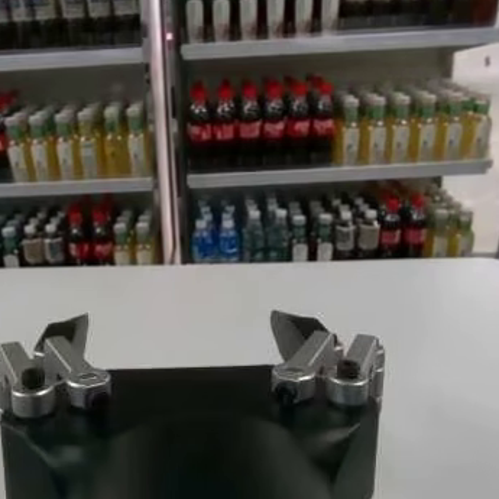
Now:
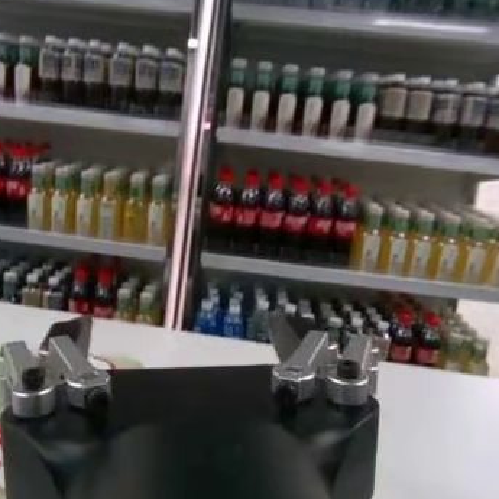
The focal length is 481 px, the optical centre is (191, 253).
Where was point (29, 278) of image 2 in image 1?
[27, 229]
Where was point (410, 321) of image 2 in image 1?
[396, 206]
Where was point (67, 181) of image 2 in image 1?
[42, 128]
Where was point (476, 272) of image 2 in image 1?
[456, 147]
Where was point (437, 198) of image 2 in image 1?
[413, 78]
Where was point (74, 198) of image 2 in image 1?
[53, 144]
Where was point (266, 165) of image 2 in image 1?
[238, 75]
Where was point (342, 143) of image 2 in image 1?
[310, 39]
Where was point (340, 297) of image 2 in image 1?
[328, 192]
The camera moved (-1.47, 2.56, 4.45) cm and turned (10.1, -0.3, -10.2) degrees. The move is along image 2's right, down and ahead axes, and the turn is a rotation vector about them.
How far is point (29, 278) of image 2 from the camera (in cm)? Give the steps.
Same point in image 1: (27, 229)
Lens distortion: small
With the camera's turn undone = (27, 229) rotated by (-10.1, 0.3, 10.2) degrees = (29, 285)
Disparity in y = 285 - 278 = 7 px, too small to triangulate
Estimated depth ≈ 145.9 cm
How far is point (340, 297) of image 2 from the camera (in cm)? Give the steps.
Same point in image 1: (328, 192)
Lens distortion: small
With the camera's turn undone = (328, 192) rotated by (-10.1, 0.3, 10.2) degrees = (332, 302)
Disparity in x = 332 - 340 = -8 px, too small to triangulate
Estimated depth ≈ 160.9 cm
